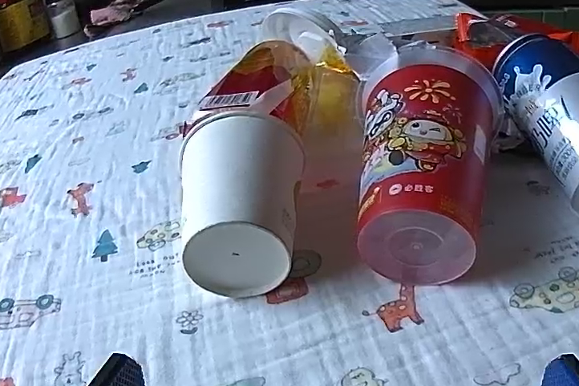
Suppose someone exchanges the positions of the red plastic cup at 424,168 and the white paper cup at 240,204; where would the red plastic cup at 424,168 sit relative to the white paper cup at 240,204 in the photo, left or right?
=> left
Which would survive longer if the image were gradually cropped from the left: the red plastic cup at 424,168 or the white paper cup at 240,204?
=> the red plastic cup
